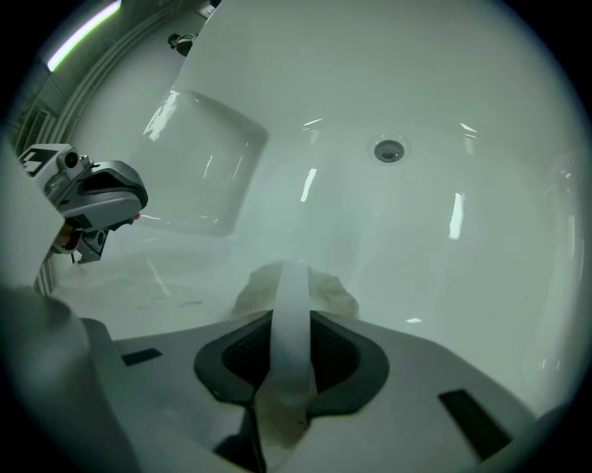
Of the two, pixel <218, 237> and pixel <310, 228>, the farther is pixel <218, 237>.
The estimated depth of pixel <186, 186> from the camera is 43 cm.
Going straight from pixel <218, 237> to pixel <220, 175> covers 24 cm.
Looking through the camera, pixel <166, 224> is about 41 cm away.
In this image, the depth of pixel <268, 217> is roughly 42 cm.
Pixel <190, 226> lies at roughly 46 cm from the camera.
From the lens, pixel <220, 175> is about 47 cm away.
